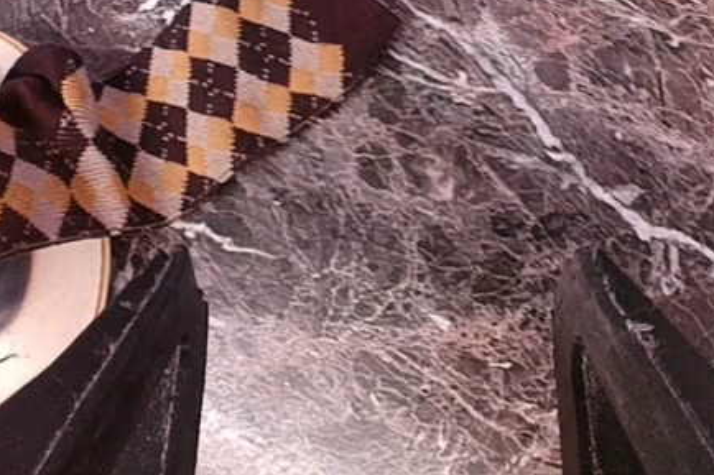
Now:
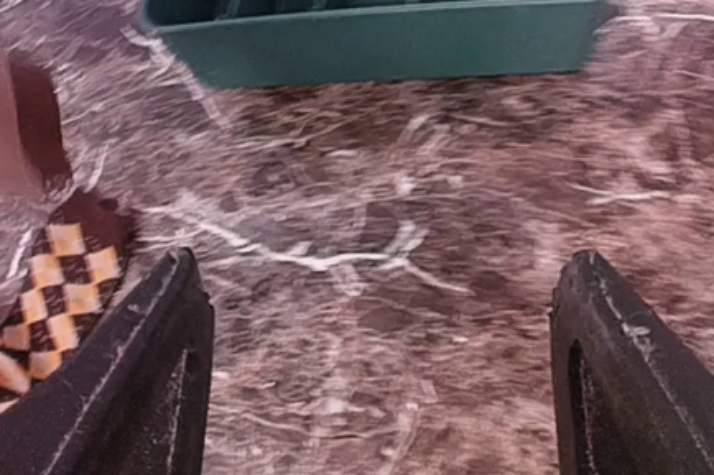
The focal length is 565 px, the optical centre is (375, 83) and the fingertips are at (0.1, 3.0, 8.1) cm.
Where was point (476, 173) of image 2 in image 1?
out of view
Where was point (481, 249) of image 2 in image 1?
out of view
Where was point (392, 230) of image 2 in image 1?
out of view
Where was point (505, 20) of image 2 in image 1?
out of view
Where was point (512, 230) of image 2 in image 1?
out of view
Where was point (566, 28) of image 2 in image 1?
out of view
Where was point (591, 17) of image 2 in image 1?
out of view
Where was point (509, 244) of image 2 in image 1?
out of view
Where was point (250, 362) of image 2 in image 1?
[491, 322]
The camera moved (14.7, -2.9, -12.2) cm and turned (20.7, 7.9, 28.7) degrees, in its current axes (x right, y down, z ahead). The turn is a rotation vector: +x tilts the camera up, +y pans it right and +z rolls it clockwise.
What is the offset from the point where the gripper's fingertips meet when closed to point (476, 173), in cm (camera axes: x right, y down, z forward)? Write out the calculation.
Same point in image 1: out of view, so can't triangulate
Estimated depth ≈ 33.4 cm
Right of the camera ≈ 6.1 cm
Down from the camera ≈ 5.4 cm
From the fingertips = (right, down, depth) − fingertips = (6.1, 5.4, 33.4) − (0.1, 3.0, 8.1) = (6.0, 2.4, 25.3) cm
Between the fingers? no
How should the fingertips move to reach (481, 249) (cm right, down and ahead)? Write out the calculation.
Same point in image 1: out of view, so can't triangulate
Estimated depth ≈ 30.7 cm
Right of the camera ≈ 6.0 cm
Down from the camera ≈ 9.4 cm
From the fingertips = (right, down, depth) − fingertips = (6.0, 9.4, 30.7) − (0.1, 3.0, 8.1) = (5.9, 6.4, 22.6) cm
Between the fingers? no
